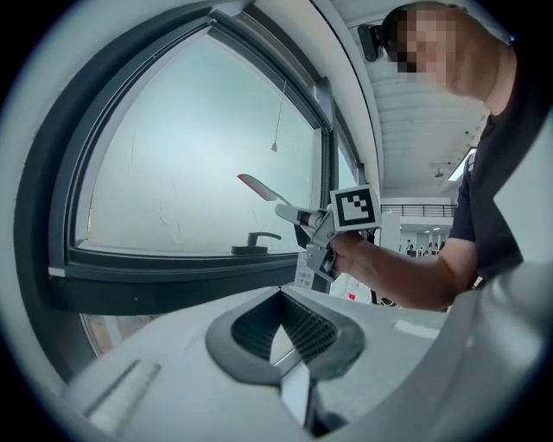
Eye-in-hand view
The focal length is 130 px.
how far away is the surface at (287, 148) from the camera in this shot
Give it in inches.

21 inches

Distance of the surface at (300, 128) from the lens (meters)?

0.62 meters

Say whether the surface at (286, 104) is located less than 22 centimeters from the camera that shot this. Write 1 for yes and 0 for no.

0

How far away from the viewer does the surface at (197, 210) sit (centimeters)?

28 centimeters

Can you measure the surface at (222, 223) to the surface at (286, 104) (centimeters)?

66 centimeters

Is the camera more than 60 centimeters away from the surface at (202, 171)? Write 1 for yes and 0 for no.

0

